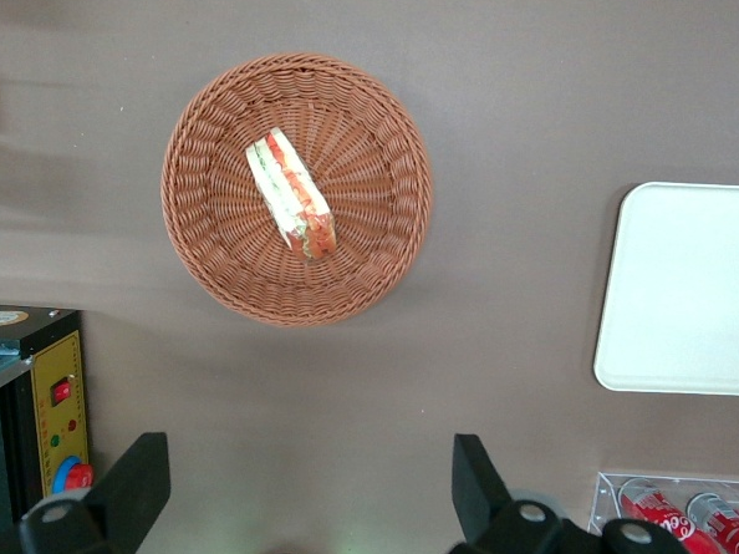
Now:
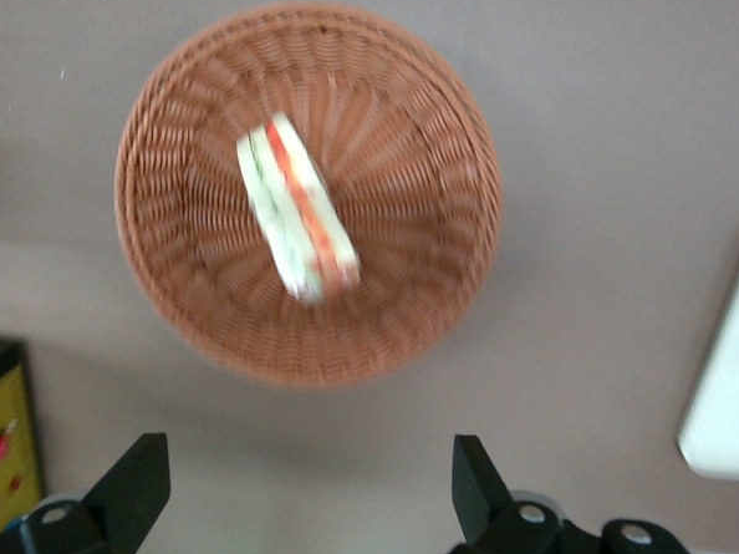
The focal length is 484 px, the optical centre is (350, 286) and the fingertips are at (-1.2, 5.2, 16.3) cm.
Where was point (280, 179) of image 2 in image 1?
[277, 167]
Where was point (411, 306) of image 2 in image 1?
[375, 264]
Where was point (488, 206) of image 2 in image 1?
[422, 183]
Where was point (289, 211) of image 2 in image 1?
[284, 185]
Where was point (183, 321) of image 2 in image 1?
[208, 279]
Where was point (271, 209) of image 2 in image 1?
[272, 186]
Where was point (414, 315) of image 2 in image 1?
[378, 270]
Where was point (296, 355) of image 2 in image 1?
[292, 304]
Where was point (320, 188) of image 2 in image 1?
[305, 172]
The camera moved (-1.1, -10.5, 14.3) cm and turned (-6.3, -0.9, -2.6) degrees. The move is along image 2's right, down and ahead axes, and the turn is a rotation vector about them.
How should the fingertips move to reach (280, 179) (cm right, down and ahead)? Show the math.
In image 1: (277, 167)
Lens distortion: small
Without the rotation = (277, 167) rotated by (6.3, 0.9, 2.6) degrees = (289, 106)
Disparity in y = 106 - 179 = -73 px
Pixels from centre = 106 - 286 = -180 px
Depth = (focal length * move down - pixels from centre * move ahead) / disparity = (484 * (-10.5) - (-180) * 14.3) / (-73) = (-5082 - (-2574)) / (-73) = -2508 / (-73) = 34.4 cm
Right of the camera = (x - centre x) * depth / focal length = (280 - 350) * 34.4 / 484 = -5.0 cm
Down from the camera = (y - centre y) * depth / focal length = (179 - 286) * 34.4 / 484 = -7.6 cm
Offset = (right, down, depth) - fingertips = (-5.0, -7.6, 34.4) - (-1.2, 5.2, 16.3) = (-3.8, -12.8, 18.1) cm
If I closed now, would that point be between the fingertips? no
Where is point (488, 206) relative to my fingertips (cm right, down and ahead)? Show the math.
In image 1: (422, 183)
Lens distortion: small
Without the rotation = (422, 183) rotated by (6.3, 0.9, 2.6) degrees = (438, 129)
Disparity in y = 129 - 206 = -77 px
Pixels from centre = 129 - 286 = -157 px
Depth = (focal length * move down - pixels from centre * move ahead) / disparity = (484 * (-10.5) - (-157) * 14.3) / (-77) = (-5082 - (-2245.1)) / (-77) = -2836.9 / (-77) = 36.8 cm
Right of the camera = (x - centre x) * depth / focal length = (488 - 350) * 36.8 / 484 = 10.5 cm
Down from the camera = (y - centre y) * depth / focal length = (206 - 286) * 36.8 / 484 = -6.1 cm
Offset = (right, down, depth) - fingertips = (10.5, -6.1, 36.8) - (-1.2, 5.2, 16.3) = (11.7, -11.3, 20.5) cm
If I closed now, would that point be between the fingertips? no
